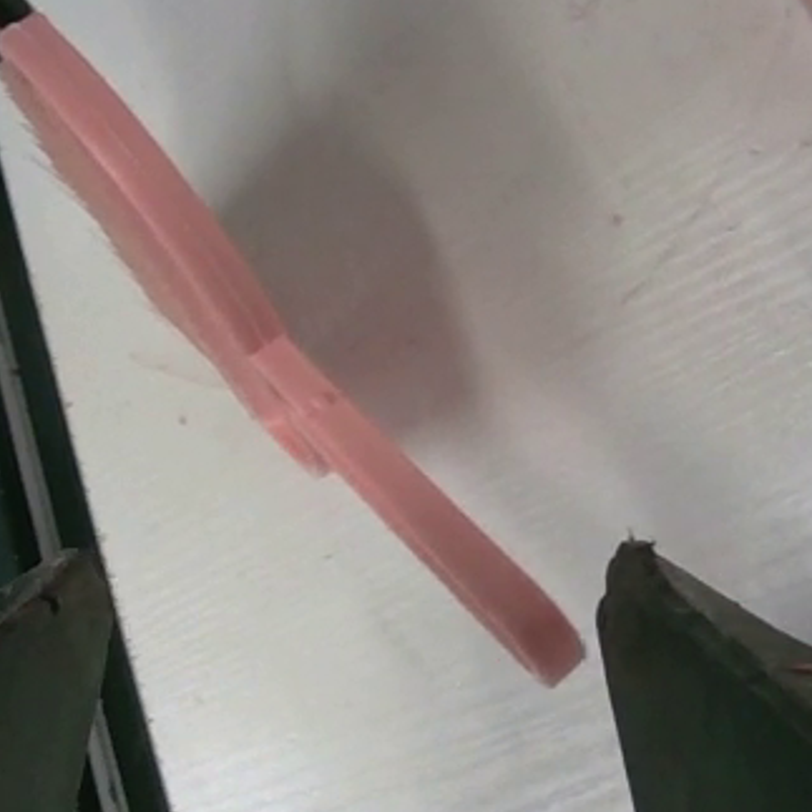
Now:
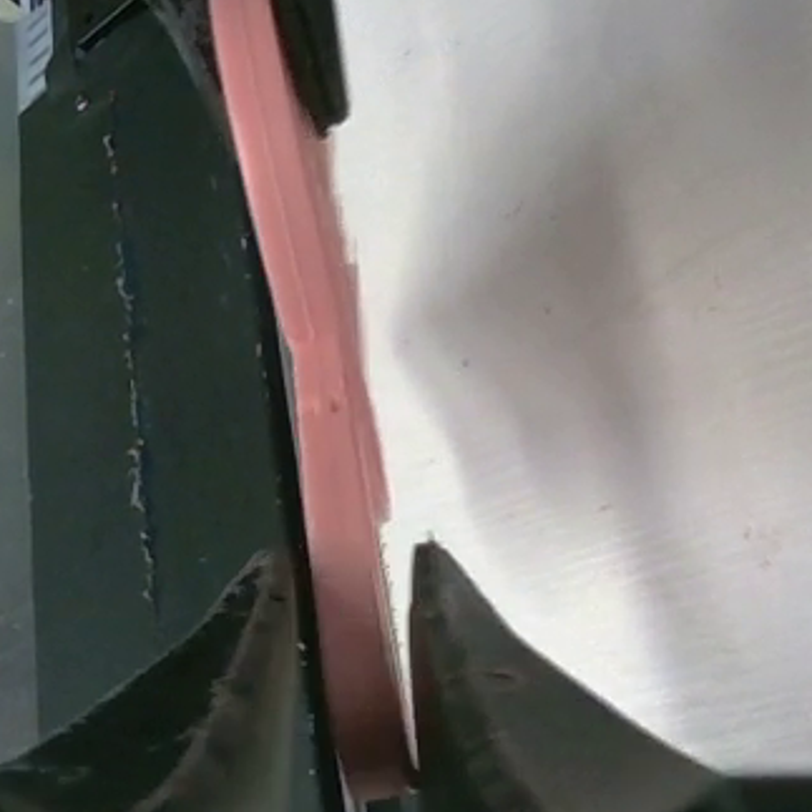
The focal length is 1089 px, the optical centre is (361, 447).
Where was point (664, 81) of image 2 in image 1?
[340, 114]
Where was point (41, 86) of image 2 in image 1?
out of view
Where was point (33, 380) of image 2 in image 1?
out of view
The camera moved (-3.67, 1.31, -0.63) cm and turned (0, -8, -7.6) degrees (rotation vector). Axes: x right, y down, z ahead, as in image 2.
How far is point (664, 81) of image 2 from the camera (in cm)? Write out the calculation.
Match in image 1: (340, 114)
Lens distortion: small
With the camera's turn undone = (340, 114) rotated by (0, 8, 7.6) degrees = (537, 121)
Parallax in x = 537 − 664 = -127 px
Pixels from centre = 537 − 361 = 176 px
Depth = (focal length × move right − pixels from centre × move ahead) ÷ parallax = (1089 × (-3.67) − 176 × (-0.63)) ÷ (-127) = (-3996.63 − (-110.88)) ÷ (-127) = -3885.75 ÷ (-127) = 30.6 cm
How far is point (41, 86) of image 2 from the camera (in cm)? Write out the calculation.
Match in image 1: out of view, so can't triangulate
Estimated depth ≈ 50.7 cm
